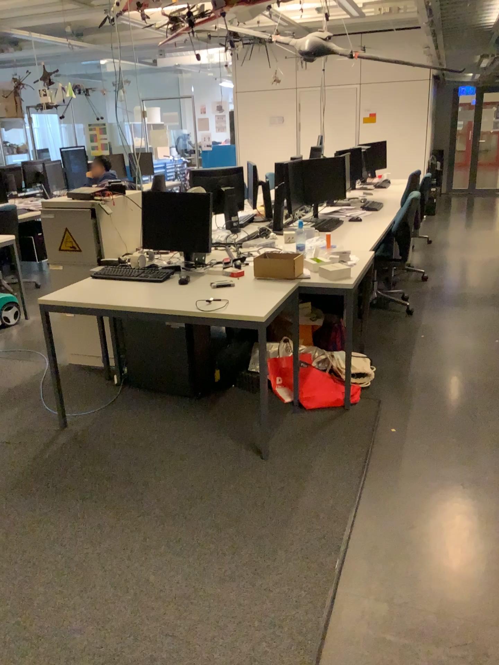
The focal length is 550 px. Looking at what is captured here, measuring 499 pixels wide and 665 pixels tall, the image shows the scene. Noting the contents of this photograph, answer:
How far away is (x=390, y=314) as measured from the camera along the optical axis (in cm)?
454

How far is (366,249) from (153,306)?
164 cm

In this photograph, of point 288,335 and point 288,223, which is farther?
point 288,223

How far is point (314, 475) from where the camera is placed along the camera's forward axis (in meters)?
2.49

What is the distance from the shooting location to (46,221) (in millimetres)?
3445

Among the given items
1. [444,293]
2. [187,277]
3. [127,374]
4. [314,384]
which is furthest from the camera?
[444,293]

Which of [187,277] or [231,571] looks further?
[187,277]

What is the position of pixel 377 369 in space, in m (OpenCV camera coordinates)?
(0.82, 0.28, 3.55)

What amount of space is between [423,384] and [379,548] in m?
1.46

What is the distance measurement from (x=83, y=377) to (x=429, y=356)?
229 centimetres

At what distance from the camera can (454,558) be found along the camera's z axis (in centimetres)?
198

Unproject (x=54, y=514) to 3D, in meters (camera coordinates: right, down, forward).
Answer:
(-0.80, 0.79, 2.30)

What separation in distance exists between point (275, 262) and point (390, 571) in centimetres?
167

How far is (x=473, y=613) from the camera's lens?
5.78 ft

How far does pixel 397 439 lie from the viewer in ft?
9.03

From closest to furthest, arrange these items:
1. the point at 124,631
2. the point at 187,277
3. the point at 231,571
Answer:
the point at 124,631, the point at 231,571, the point at 187,277

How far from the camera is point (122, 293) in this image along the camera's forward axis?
9.14ft

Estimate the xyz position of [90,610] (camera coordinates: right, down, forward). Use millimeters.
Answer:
(-520, 943, 1830)

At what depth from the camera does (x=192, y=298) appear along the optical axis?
2.67 metres

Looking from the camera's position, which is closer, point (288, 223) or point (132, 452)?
point (132, 452)

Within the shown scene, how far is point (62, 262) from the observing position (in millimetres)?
3516

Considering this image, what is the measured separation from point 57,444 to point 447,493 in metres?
1.88

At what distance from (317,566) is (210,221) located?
2.81 meters
